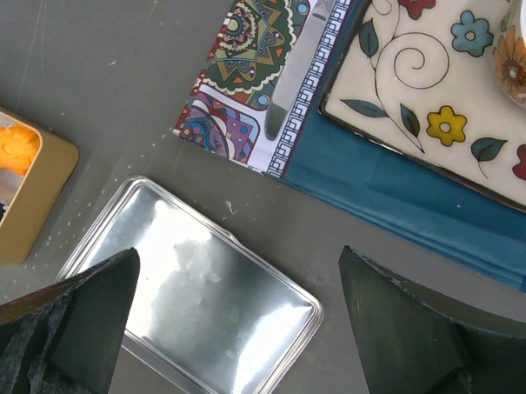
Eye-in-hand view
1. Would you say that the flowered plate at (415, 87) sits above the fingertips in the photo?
yes
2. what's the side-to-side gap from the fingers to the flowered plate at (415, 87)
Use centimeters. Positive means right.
14.0
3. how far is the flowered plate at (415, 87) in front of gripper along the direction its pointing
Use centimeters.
17.3
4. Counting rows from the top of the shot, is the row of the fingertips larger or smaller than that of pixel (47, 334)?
smaller
